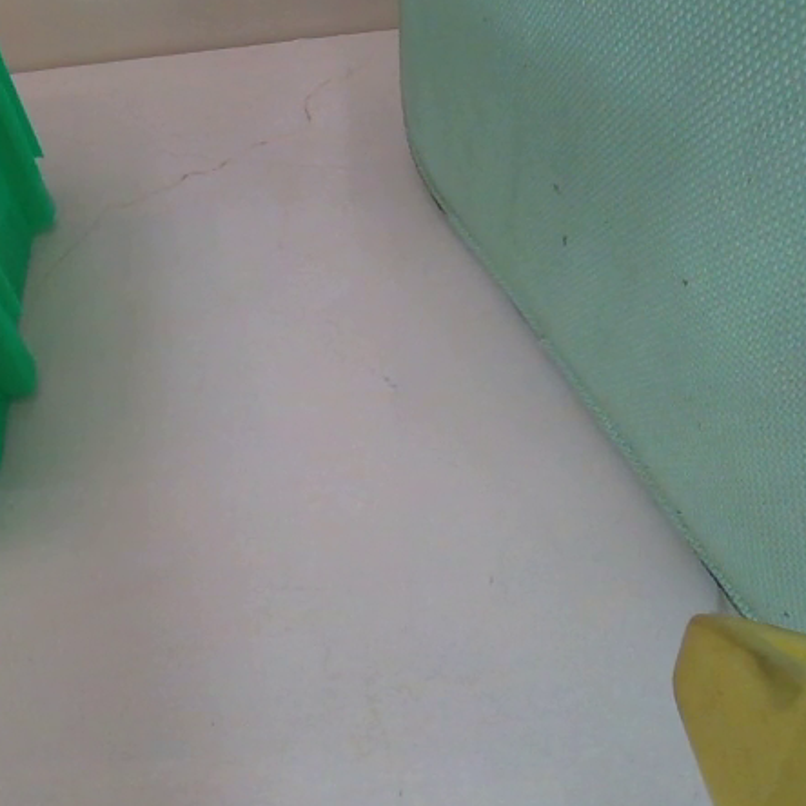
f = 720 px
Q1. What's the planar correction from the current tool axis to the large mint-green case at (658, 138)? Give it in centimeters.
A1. right 6.2; up 5.5

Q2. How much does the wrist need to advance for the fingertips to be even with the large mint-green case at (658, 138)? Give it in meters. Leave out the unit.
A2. 0.072

